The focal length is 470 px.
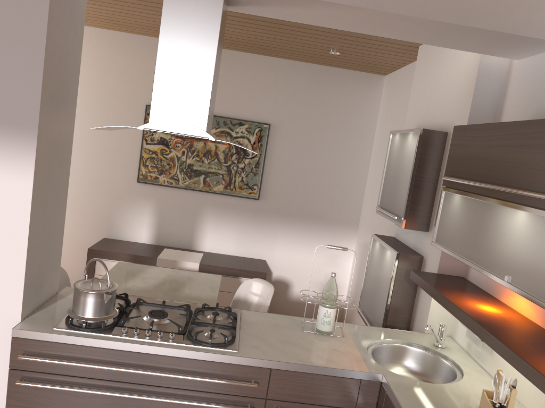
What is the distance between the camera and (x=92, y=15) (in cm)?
413

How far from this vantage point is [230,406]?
2.03 meters

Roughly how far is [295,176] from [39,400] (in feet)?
11.1

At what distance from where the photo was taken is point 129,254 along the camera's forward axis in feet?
14.6

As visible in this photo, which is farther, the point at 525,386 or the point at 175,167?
the point at 175,167

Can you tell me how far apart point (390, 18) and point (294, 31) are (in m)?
1.70

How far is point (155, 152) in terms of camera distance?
15.9ft

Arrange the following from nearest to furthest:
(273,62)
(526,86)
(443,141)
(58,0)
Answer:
(58,0)
(526,86)
(443,141)
(273,62)

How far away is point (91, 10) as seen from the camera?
13.0ft

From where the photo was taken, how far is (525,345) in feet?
5.48

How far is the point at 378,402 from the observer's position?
6.82ft

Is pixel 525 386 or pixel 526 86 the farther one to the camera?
pixel 526 86

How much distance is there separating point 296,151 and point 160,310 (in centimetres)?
294

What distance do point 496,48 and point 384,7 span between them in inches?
26.4

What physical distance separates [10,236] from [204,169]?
297cm

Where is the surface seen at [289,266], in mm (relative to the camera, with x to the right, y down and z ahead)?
(181, 675, 5093)

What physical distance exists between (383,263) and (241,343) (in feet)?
4.21

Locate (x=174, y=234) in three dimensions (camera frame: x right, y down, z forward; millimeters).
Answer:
(-1038, 323, 4988)

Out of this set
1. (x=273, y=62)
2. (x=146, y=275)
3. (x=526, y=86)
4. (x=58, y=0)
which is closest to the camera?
(x=58, y=0)

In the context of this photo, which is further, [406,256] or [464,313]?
[406,256]

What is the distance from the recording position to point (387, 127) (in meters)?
4.52

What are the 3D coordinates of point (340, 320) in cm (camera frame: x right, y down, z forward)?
(75, 129, 520)

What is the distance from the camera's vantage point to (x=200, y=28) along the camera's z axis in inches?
78.4
